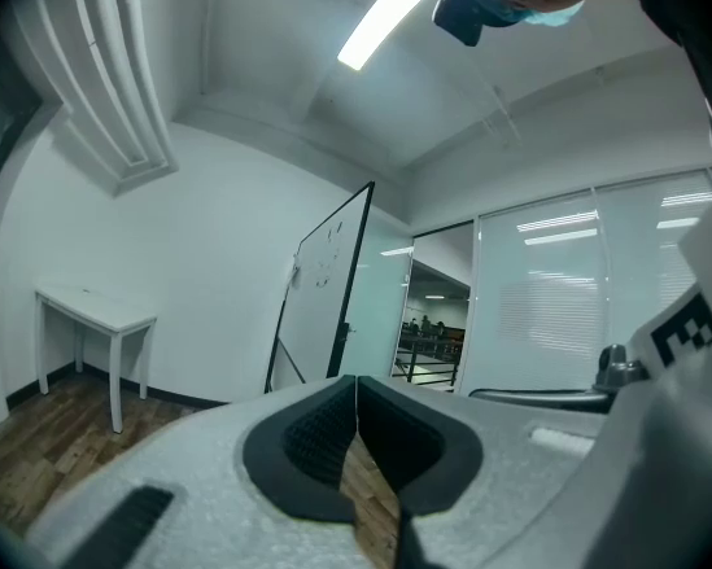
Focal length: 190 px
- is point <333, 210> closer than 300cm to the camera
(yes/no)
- yes
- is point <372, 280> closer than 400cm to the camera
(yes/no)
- yes
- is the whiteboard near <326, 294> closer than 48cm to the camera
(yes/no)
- no
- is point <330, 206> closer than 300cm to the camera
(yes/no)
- yes
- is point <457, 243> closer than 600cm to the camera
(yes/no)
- yes
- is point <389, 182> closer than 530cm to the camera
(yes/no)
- yes
